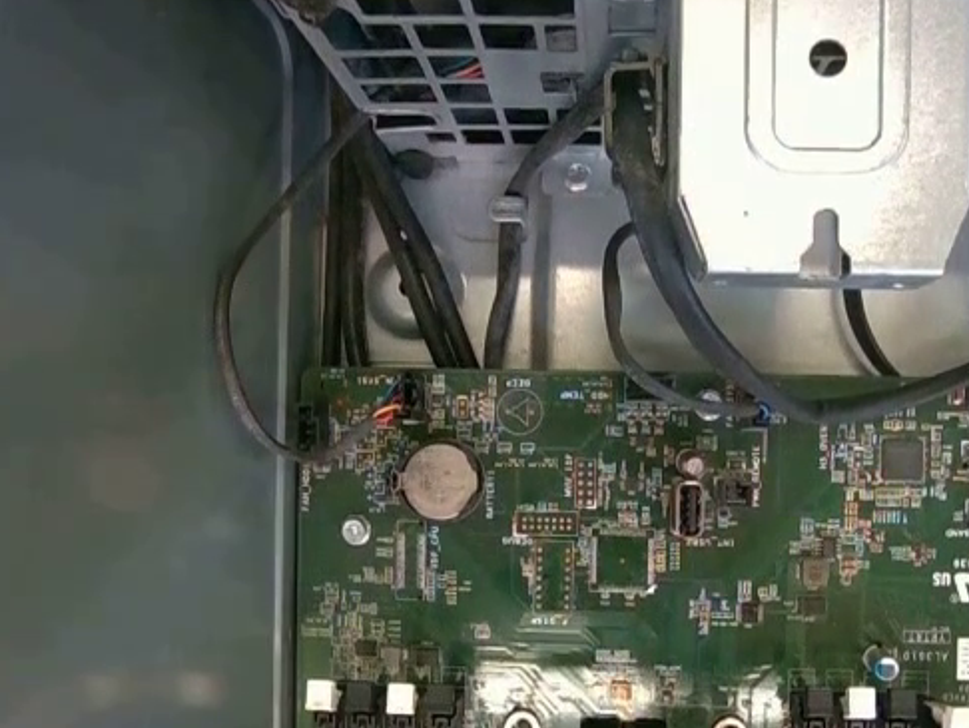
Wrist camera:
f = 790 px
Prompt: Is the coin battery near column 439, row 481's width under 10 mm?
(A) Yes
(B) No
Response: B

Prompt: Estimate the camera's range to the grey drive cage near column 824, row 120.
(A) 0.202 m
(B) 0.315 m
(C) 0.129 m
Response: C

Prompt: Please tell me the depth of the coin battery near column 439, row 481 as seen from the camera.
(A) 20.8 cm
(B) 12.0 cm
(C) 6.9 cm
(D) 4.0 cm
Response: A

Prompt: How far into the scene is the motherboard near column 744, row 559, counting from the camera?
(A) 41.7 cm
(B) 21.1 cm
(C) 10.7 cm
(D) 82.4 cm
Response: B

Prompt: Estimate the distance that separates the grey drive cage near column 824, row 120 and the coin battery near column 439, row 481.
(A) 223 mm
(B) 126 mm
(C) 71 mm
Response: B

